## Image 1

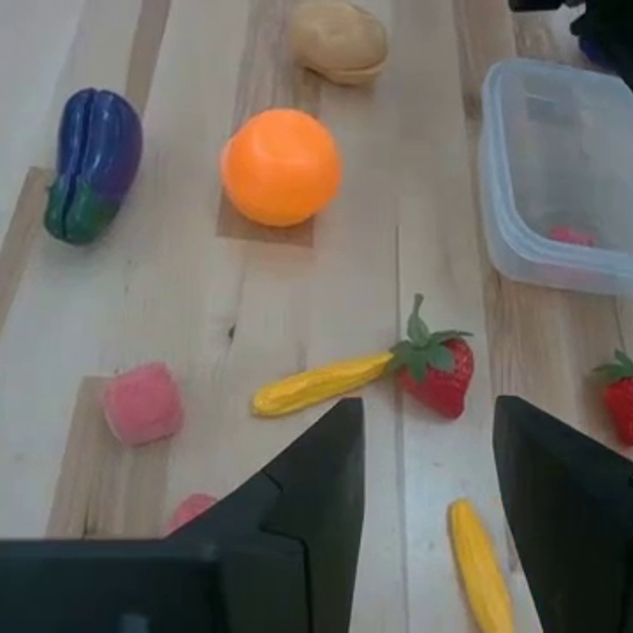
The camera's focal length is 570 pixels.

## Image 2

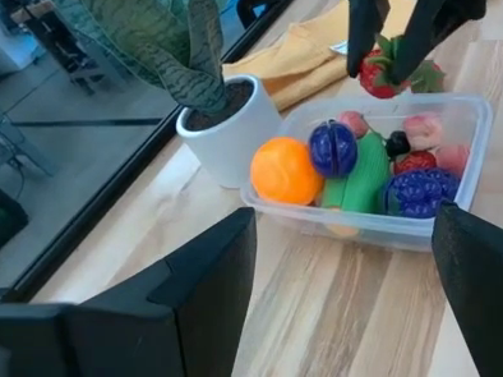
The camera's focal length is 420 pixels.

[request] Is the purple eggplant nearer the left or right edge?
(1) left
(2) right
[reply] 2
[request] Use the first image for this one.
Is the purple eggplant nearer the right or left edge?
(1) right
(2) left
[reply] 2
